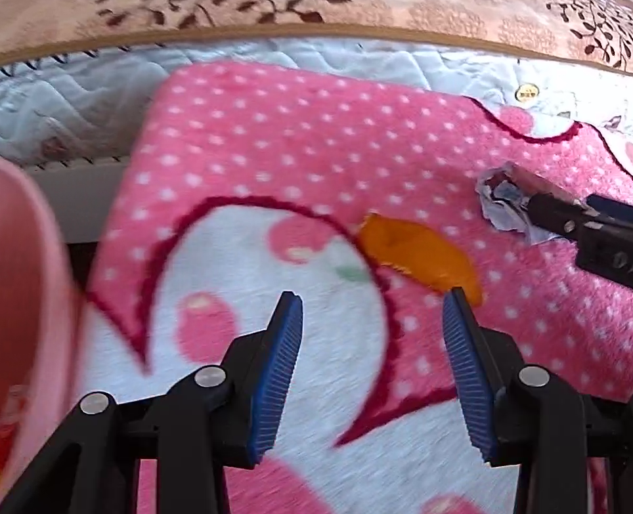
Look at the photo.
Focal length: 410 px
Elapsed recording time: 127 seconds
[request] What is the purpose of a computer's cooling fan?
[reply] A cooling fan moves air through the computer to carry heat away from its components.
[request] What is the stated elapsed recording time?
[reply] The stated elapsed recording time is 127 seconds.
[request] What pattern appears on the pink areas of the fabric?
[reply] Small white polka dots
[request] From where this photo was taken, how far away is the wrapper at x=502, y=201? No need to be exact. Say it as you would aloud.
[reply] two hundred fifteen millimetres
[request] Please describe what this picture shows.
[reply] The picture shows black gripper fingers with ribbed blue pads above a pink and white patterned fabric, on which lie an orange item resembling a piece of peel and a crumpled, pale item.
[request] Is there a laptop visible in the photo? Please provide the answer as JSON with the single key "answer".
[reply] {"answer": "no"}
